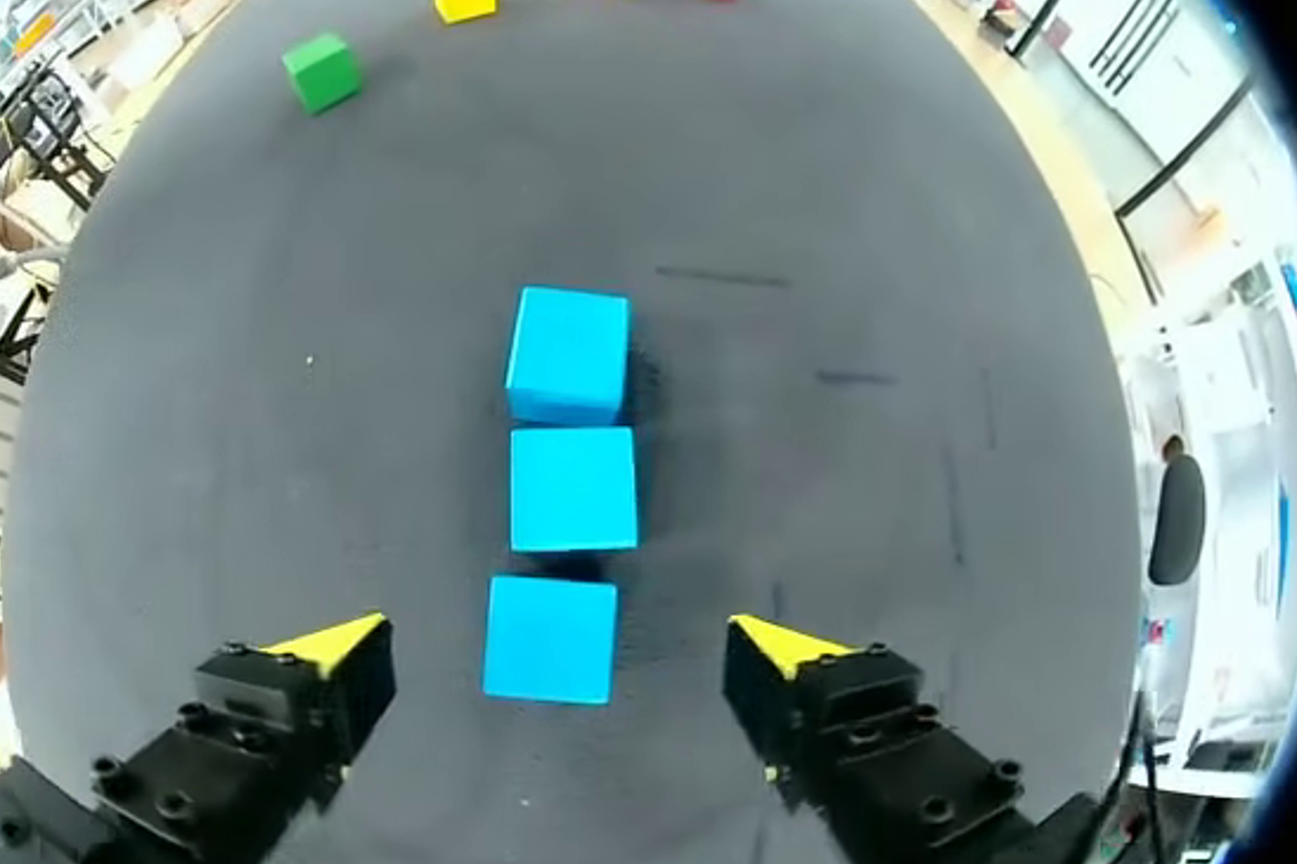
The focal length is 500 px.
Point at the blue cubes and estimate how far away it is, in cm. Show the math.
Position in the image: (566, 491)
Edges: (511, 492), (636, 487)
Size in pixels = sqrt((636 - 511)^2 + (492 - 487)^2) = 125 px
Real size ≈ 3.0 cm
Depth = focal length * real size / size in pixels = 500 * 3.0 / 125 = 12.0 cm
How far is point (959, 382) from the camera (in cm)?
16.1
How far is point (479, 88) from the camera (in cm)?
19.0
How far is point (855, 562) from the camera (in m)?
0.145
